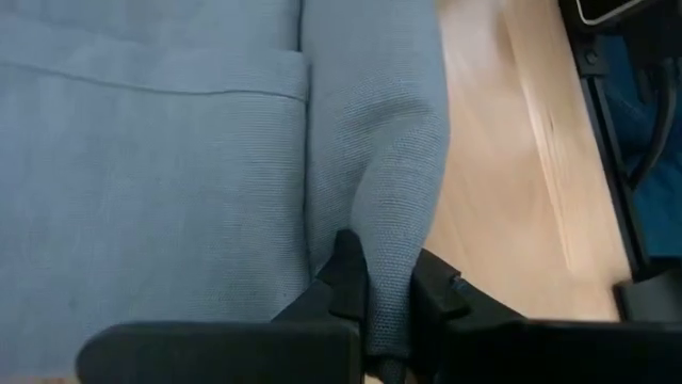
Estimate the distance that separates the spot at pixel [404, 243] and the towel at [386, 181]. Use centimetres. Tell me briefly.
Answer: Close to 1.8 centimeters.
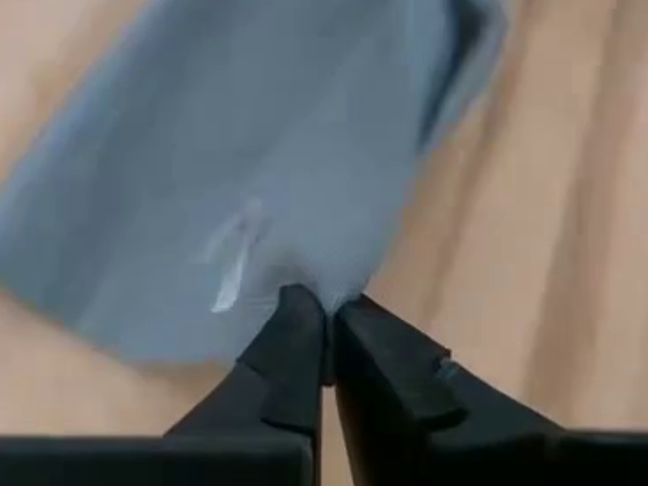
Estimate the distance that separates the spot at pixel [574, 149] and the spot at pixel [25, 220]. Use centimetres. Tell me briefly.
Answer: Close to 25.5 centimeters.
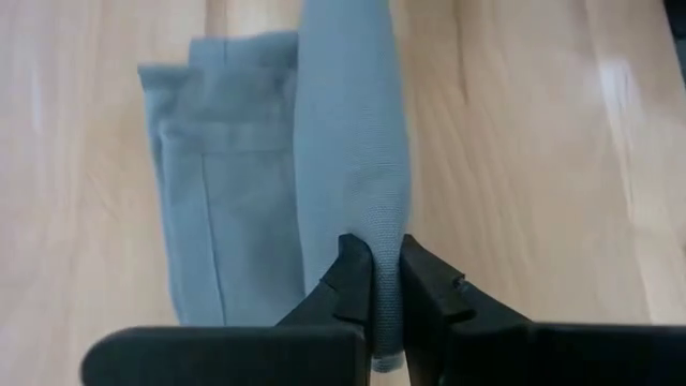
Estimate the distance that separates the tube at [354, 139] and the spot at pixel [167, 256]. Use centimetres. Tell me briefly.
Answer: Close to 8.8 centimeters.
